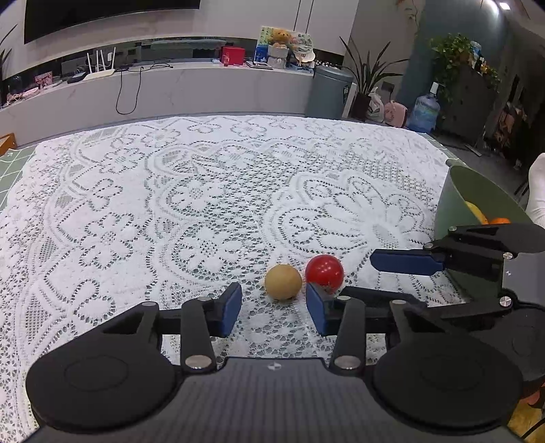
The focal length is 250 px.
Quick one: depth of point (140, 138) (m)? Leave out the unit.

0.327

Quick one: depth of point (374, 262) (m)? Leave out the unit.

0.183

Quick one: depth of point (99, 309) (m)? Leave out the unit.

0.147

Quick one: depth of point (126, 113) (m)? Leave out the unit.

1.246

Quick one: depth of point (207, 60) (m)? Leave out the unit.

1.413

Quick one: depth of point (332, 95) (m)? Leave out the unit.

1.435

